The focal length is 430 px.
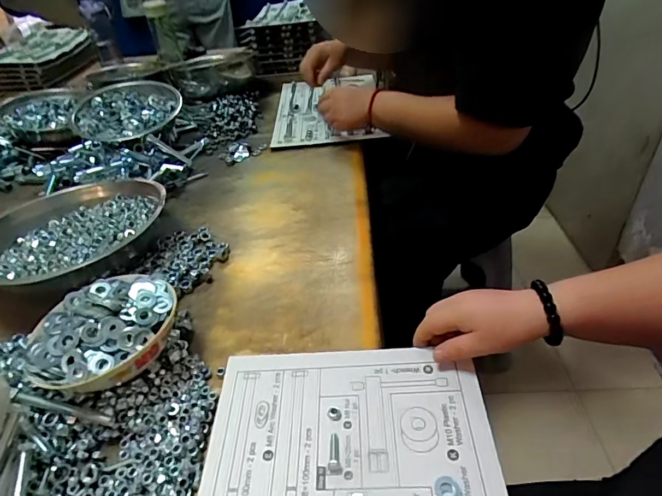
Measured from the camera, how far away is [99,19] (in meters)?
1.416

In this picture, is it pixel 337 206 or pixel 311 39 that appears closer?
pixel 337 206

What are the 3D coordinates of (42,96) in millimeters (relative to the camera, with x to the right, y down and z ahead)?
(-700, -366, 1037)

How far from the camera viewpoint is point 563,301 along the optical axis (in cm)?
35.8

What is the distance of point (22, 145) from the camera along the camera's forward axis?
0.959m

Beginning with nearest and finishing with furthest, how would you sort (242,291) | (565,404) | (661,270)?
(661,270) → (242,291) → (565,404)

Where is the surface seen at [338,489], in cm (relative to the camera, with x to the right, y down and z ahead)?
(0.6, 18.9, 33.5)

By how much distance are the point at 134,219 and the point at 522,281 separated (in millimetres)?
1493

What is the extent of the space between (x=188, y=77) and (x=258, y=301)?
0.756 metres

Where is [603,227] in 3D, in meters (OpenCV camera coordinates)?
(1.020, -0.077, 1.602)

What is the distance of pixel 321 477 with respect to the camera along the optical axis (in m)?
0.343

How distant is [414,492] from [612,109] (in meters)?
1.319

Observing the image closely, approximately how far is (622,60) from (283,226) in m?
1.057

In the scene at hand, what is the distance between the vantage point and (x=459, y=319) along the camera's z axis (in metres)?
0.385

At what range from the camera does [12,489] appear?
34.7 centimetres

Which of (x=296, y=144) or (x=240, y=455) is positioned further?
(x=296, y=144)

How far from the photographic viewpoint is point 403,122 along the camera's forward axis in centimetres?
80.3

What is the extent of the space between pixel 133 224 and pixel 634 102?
1388mm

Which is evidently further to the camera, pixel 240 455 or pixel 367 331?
pixel 367 331

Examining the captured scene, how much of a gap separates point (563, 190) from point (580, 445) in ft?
2.619

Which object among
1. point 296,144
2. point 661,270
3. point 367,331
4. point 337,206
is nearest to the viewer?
point 661,270

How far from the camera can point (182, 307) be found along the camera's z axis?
524 millimetres

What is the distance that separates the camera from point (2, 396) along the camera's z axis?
1.170 ft
